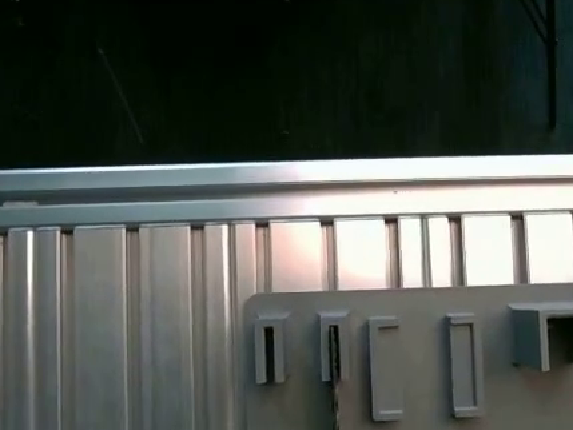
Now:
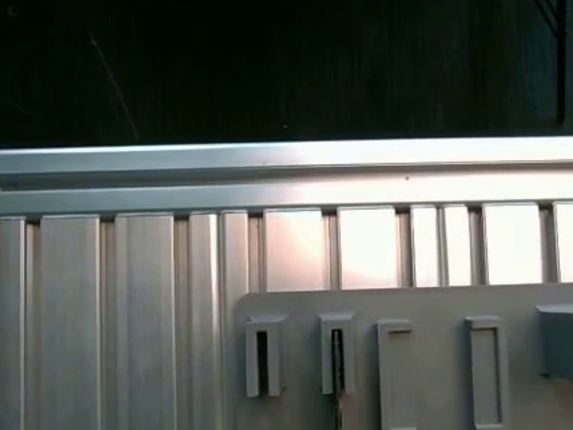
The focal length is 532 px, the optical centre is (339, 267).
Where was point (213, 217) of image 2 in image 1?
[224, 227]
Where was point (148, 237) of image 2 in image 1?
[168, 244]
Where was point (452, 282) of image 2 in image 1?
[434, 283]
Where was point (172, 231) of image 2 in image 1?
[189, 239]
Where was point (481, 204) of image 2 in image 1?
[460, 215]
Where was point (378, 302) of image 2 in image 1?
[370, 301]
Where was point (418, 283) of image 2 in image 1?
[405, 284]
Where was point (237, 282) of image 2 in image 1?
[246, 284]
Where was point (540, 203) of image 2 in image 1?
[512, 214]
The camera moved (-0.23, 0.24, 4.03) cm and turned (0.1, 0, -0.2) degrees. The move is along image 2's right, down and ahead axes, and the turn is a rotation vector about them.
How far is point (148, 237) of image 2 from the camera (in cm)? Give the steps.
In image 1: (168, 244)
Lens distortion: small
Without the rotation = (168, 244) rotated by (-0.1, 0, 0.2) degrees = (168, 244)
Shift in x = 168 - 148 = 20 px
Pixels from centre = 168 - 339 = -171 px
Depth = (focal length · move right - pixels from centre · move ahead) / shift = (532 · (-0.23) - (-171) · 4.03) / 20 = (-122.36 - (-689.13)) / 20 = 566.77 / 20 = 28.3 cm
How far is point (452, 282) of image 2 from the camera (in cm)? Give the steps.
In image 1: (434, 283)
Lens distortion: small
Without the rotation = (434, 283) rotated by (-0.1, 0, 0.2) degrees = (434, 284)
Shift in x = 434 - 452 = -18 px
Pixels from centre = 434 - 339 = 95 px
Depth = (focal length · move right - pixels from centre · move ahead) / shift = (532 · (-0.23) - 95 · 4.03) / (-18) = (-122.36 - 382.85) / (-18) = -505.21 / (-18) = 28.1 cm
